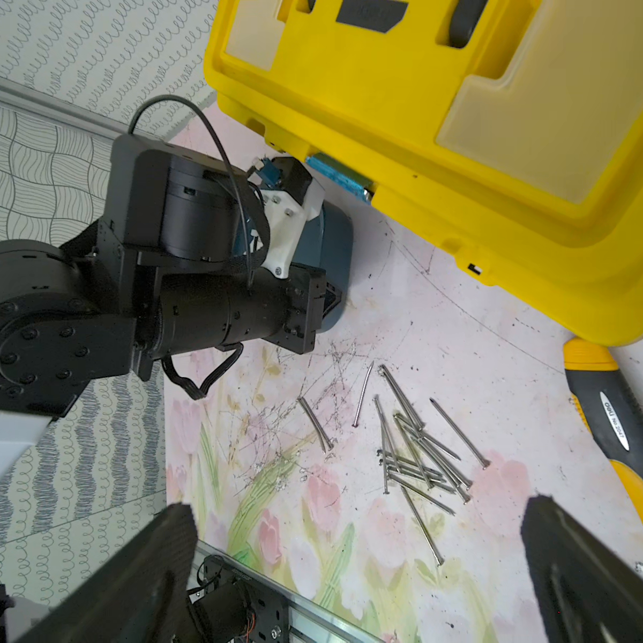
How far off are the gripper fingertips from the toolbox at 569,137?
13.9 cm

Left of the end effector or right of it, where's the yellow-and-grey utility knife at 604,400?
right

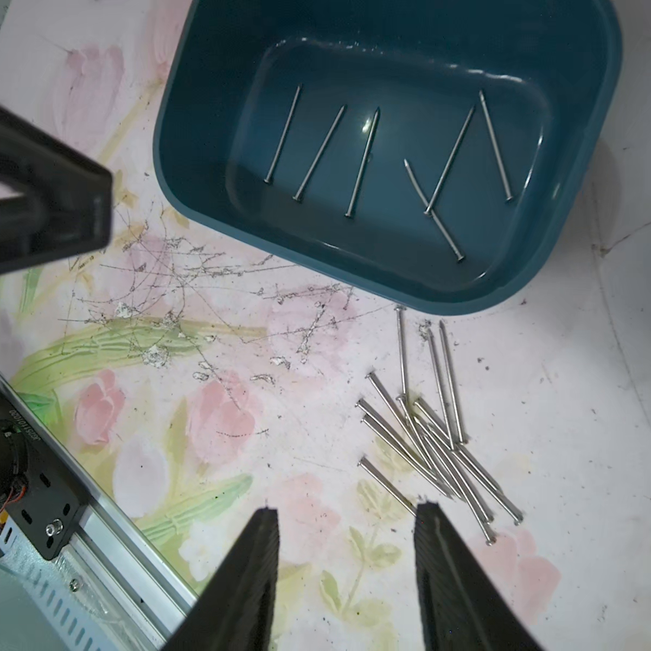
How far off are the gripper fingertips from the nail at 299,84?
28.2 cm

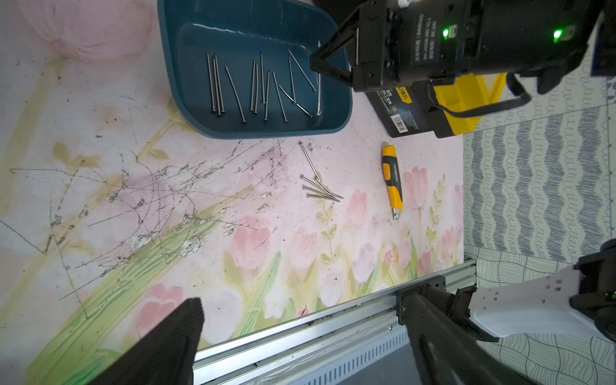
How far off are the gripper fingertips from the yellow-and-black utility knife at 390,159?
41.7 cm

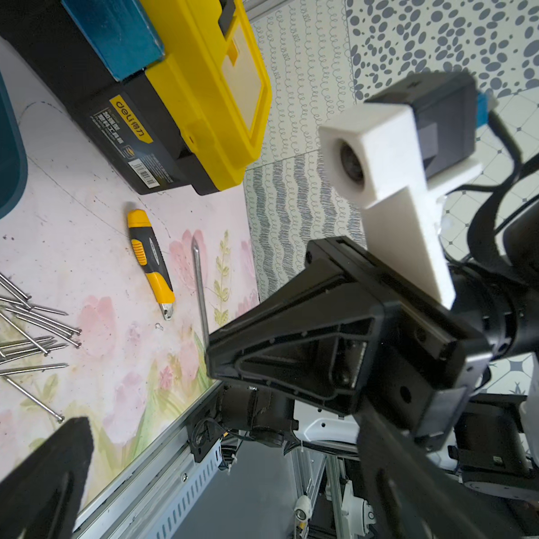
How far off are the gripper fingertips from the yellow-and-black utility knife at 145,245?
32.8 cm

